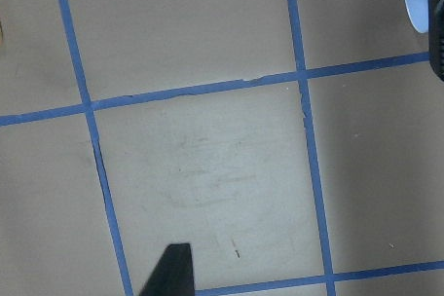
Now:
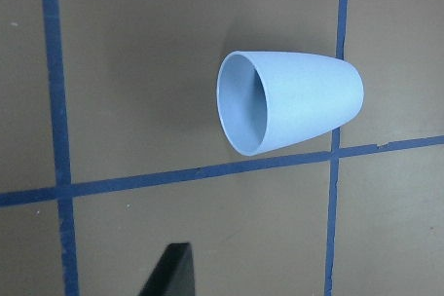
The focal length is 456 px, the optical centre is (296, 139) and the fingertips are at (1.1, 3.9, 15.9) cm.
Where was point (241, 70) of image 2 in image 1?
out of view
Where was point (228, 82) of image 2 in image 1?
out of view
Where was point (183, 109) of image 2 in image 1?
[380, 10]
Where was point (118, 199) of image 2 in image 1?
[336, 80]
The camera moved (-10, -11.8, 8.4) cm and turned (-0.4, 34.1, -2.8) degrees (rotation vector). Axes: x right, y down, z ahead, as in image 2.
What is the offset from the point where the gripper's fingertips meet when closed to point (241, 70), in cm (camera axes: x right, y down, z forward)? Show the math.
Same point in image 1: out of view, so can't triangulate
Depth ≈ 36.3 cm
Right of the camera = (x − centre x) × depth ÷ focal length = (241 − 296) × 36.3 ÷ 456 = -4.4 cm
Down from the camera = (y − centre y) × depth ÷ focal length = (70 − 139) × 36.3 ÷ 456 = -5.5 cm
From the fingertips = (right, down, depth) − fingertips = (-4.4, -5.5, 36.3) − (1.1, 3.9, 15.9) = (-5.5, -9.4, 20.4) cm
Would the fingertips close on that exact spot? no
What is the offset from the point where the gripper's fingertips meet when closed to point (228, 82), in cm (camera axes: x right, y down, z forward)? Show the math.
Same point in image 1: out of view, so can't triangulate
Depth ≈ 36.7 cm
Right of the camera = (x − centre x) × depth ÷ focal length = (228 − 296) × 36.7 ÷ 456 = -5.5 cm
Down from the camera = (y − centre y) × depth ÷ focal length = (82 − 139) × 36.7 ÷ 456 = -4.6 cm
From the fingertips = (right, down, depth) − fingertips = (-5.5, -4.6, 36.7) − (1.1, 3.9, 15.9) = (-6.6, -8.5, 20.8) cm
Would the fingertips close on that exact spot? no
